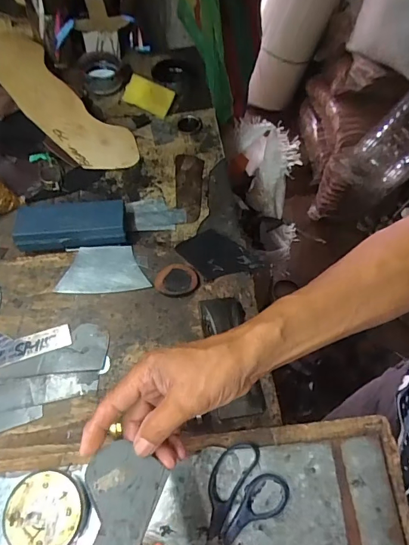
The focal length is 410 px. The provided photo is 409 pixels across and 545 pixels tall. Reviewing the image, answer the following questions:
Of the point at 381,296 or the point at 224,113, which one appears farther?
the point at 224,113

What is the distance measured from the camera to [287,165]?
0.864m

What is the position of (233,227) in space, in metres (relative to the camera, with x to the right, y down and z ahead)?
(0.045, -0.070, 0.641)

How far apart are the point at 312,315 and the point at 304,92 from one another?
1.928 m

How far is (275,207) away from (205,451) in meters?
0.599

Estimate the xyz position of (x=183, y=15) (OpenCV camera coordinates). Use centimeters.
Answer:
(-3.8, -46.0, 73.4)

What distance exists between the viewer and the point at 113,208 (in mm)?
599

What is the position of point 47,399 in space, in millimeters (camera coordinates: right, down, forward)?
(-190, 153, 495)

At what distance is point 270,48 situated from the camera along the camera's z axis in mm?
1653

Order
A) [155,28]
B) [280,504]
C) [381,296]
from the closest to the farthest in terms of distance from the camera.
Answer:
1. [381,296]
2. [280,504]
3. [155,28]

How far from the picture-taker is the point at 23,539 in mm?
394

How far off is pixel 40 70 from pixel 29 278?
14.54 inches

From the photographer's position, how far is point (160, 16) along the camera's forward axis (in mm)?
923

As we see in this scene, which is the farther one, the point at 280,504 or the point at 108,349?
the point at 108,349

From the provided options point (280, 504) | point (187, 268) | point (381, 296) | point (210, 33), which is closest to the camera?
point (381, 296)

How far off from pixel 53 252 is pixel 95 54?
408mm

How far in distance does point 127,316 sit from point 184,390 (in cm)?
25.7

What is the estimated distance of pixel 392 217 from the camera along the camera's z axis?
1538 millimetres

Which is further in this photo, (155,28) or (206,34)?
(155,28)

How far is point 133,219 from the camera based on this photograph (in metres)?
0.634

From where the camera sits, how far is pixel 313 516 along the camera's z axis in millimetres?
415

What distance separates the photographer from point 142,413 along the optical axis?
0.341 metres

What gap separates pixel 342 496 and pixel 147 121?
0.638 metres
